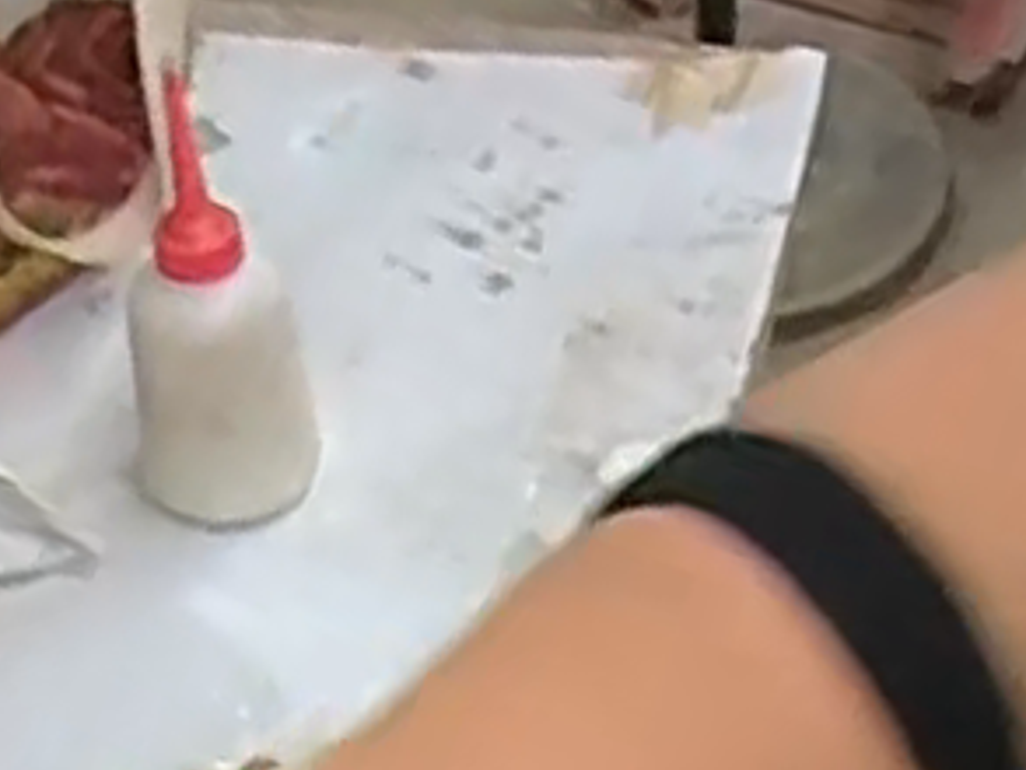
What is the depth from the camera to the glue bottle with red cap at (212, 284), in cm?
76.2
